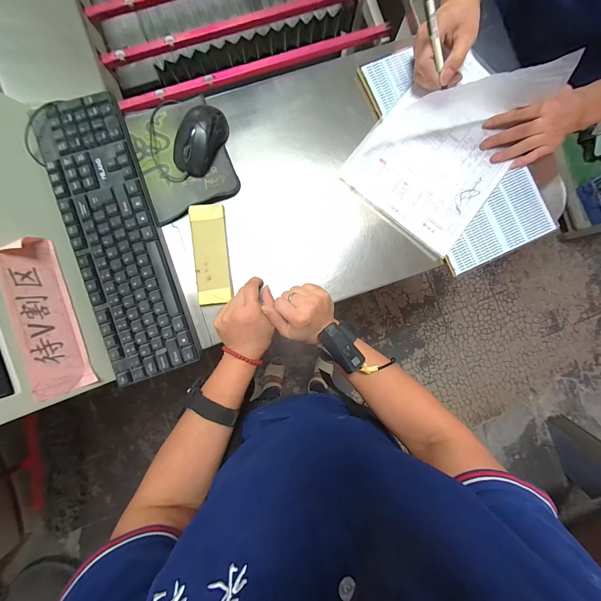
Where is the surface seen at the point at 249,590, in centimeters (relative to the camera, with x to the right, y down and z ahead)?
(-3.3, 18.4, 16.4)

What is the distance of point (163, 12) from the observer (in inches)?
26.78

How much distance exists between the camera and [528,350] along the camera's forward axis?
1.38 meters

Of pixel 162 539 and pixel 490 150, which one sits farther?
pixel 490 150

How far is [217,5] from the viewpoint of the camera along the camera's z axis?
0.69m

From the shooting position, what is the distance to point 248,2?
0.70m

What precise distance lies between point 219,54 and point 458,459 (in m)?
1.04

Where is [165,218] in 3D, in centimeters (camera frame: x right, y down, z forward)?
(-21.3, -12.9, 40.4)

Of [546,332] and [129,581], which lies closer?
[129,581]

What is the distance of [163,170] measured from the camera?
40.2 centimetres

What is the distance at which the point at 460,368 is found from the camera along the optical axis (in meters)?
1.36

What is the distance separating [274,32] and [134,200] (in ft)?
2.24

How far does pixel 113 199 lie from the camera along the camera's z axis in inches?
15.02

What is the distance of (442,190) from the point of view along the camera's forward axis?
0.41 meters

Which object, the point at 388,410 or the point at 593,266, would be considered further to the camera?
the point at 593,266

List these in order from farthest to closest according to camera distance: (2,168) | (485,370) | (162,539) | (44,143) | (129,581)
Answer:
(485,370)
(44,143)
(2,168)
(162,539)
(129,581)

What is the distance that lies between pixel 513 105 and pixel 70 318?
0.74 metres

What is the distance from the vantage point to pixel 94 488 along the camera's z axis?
4.296ft

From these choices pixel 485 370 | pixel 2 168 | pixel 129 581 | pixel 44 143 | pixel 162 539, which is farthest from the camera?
pixel 485 370

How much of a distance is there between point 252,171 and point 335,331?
29.0 cm

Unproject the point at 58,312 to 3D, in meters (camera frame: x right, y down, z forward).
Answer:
(-0.321, 0.015, 0.341)

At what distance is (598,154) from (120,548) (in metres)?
2.19

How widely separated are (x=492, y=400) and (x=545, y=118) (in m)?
1.42
